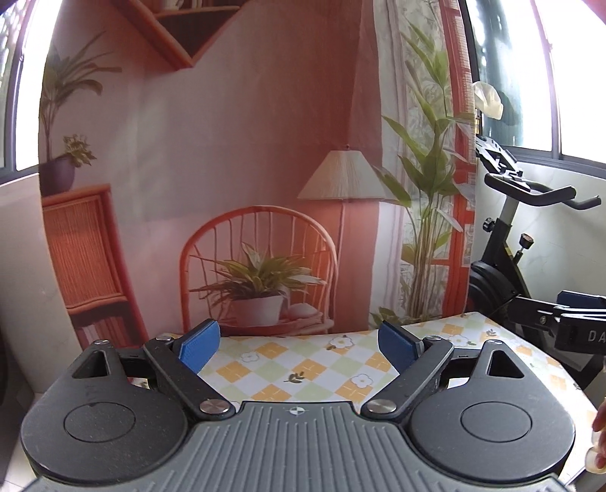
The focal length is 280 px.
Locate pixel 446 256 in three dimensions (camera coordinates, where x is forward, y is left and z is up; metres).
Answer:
(0.841, -0.490, -0.005)

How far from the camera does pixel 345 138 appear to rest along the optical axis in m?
0.64

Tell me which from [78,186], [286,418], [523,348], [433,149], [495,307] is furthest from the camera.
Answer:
[495,307]

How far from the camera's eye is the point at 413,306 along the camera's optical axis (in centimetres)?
87.5

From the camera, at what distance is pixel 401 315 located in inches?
34.55

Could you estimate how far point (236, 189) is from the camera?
24.30 inches

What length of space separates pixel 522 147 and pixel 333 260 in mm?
1136

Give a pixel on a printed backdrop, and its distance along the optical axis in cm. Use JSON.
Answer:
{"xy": [235, 170], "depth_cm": 60.3}

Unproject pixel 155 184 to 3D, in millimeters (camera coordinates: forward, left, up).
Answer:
(559, 314, 157)

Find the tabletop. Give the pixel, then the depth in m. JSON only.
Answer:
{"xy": [303, 375], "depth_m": 0.560}

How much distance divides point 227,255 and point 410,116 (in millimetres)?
617

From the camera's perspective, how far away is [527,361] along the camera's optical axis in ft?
1.61

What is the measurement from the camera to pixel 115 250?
58.0 cm

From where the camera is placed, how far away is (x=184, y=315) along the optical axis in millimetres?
712

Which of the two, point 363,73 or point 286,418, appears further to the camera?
point 363,73

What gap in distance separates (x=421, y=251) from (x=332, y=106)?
1.650ft

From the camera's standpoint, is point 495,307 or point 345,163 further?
point 495,307

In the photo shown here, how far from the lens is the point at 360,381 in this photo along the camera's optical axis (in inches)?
21.06

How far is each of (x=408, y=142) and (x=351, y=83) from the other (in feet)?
0.76

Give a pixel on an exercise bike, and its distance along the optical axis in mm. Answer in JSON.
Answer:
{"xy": [507, 242], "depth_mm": 841}
